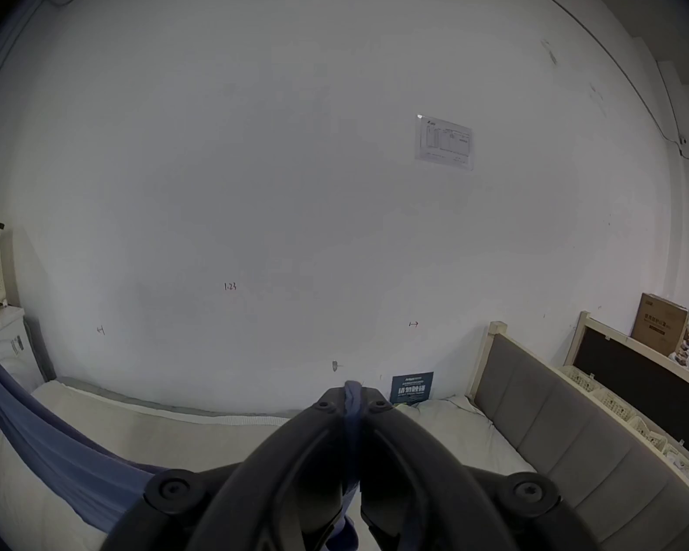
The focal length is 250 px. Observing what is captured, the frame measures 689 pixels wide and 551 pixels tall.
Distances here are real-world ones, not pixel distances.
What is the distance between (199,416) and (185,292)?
1.442 feet

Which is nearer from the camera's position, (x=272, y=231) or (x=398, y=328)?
(x=272, y=231)

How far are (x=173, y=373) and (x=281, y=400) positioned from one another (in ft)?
1.427

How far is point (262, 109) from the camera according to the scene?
617 millimetres

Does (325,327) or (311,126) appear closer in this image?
(311,126)

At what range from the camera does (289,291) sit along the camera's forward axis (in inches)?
29.55

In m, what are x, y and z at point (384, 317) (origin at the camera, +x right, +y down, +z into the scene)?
(0.135, 0.142, 0.818)

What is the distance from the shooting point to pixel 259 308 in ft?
2.456

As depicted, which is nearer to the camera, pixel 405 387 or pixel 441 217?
pixel 441 217

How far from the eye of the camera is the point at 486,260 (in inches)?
32.63

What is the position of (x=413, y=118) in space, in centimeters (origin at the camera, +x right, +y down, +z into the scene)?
(21.7, -51.3, 68.4)

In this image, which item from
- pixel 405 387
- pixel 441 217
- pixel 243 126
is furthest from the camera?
pixel 405 387

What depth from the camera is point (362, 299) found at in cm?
79.2

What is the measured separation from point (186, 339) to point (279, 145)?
2.285 ft

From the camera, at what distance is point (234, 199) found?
0.668 meters

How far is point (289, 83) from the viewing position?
0.608m

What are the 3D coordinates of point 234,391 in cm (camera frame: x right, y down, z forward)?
(-40.8, 42.0, 79.3)

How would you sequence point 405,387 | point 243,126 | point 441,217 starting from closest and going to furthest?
point 243,126
point 441,217
point 405,387

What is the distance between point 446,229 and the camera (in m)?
0.781

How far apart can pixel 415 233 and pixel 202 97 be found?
828 millimetres

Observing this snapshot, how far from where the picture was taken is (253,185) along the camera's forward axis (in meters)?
0.667

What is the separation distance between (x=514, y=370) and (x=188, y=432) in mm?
1111

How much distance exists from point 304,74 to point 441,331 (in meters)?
1.004
